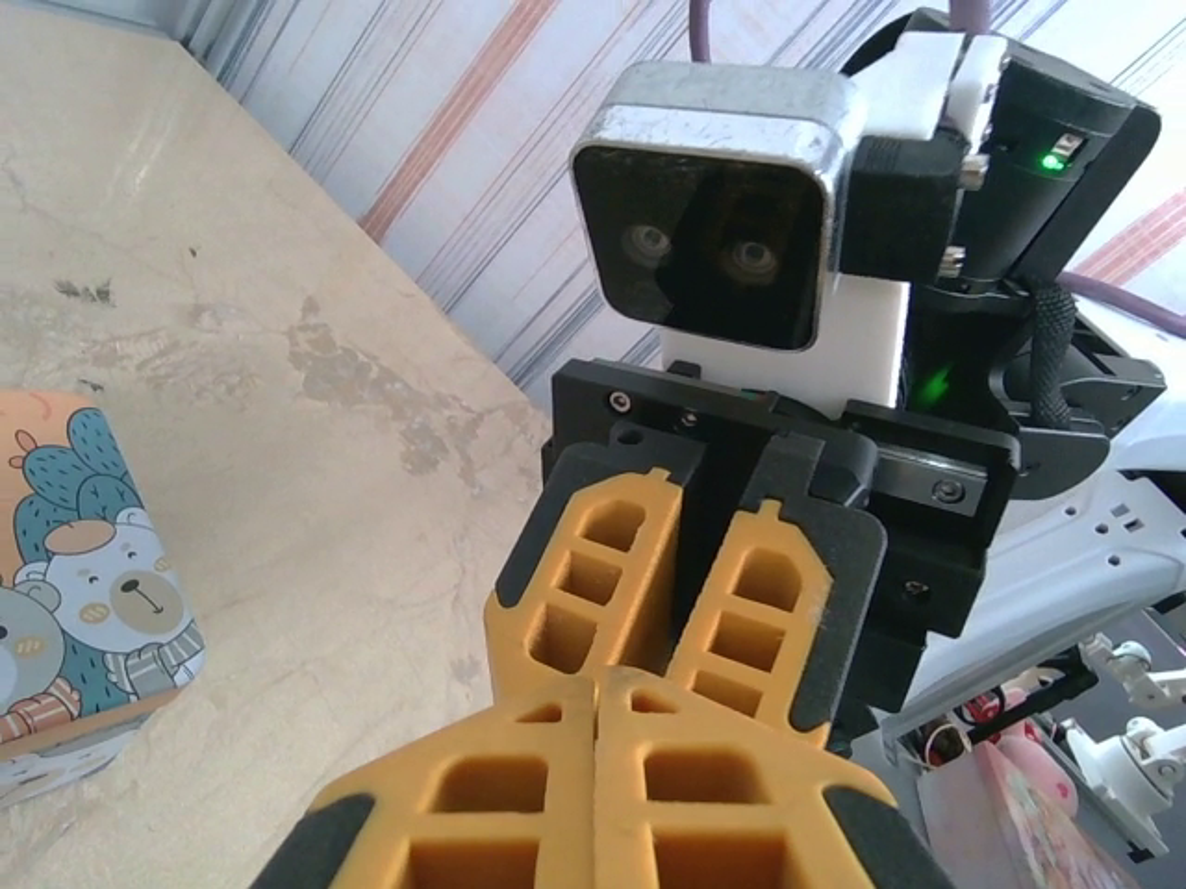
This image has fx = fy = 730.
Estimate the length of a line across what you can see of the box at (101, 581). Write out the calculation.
Real span ≈ 13.1 cm
Edges: (101, 413), (101, 767)
Span in the image = 767 - 413 = 354 px
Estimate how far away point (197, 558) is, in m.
0.35
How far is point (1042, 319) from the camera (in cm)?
20.5
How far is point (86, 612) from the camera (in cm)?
23.0
